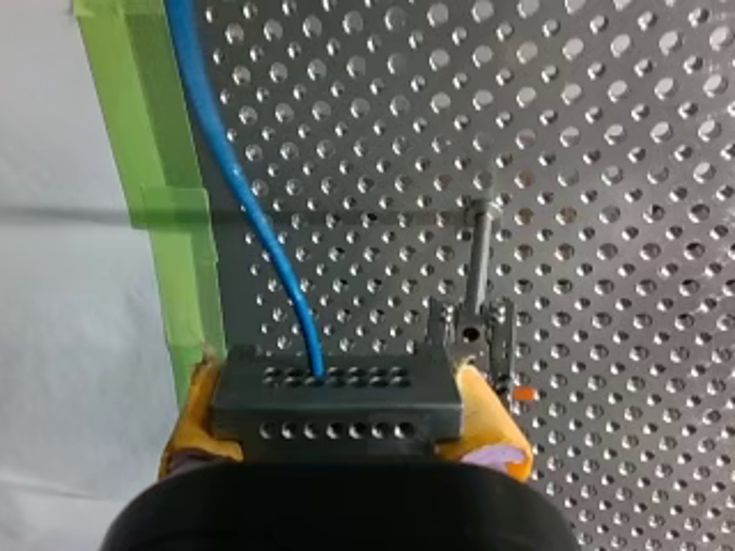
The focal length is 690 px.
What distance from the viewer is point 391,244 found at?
1.245 ft

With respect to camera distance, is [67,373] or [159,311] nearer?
[159,311]

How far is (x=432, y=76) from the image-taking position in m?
0.34

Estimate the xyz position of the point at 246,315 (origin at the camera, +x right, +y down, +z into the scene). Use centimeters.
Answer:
(-7.4, 2.5, 41.8)

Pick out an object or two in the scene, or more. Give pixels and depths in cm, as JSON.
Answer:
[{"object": "green tape", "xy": [166, 230], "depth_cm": 40.3}, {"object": "clip", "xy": [472, 315], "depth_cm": 26.3}]

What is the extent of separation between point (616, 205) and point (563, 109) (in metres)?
0.06

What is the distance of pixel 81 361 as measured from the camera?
46.7 centimetres

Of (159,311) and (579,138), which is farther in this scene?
(159,311)

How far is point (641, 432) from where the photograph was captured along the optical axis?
0.40 m

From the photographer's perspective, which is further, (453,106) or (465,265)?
(465,265)

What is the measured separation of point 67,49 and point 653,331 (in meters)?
0.34

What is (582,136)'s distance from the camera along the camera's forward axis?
0.34 meters

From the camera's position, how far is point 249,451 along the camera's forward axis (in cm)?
11.3

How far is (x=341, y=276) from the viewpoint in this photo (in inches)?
15.51

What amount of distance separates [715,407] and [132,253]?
34.5 cm

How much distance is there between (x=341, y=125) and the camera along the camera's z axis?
358 mm

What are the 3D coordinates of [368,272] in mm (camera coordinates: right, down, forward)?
(1, -2, 389)

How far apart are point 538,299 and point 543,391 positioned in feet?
0.20
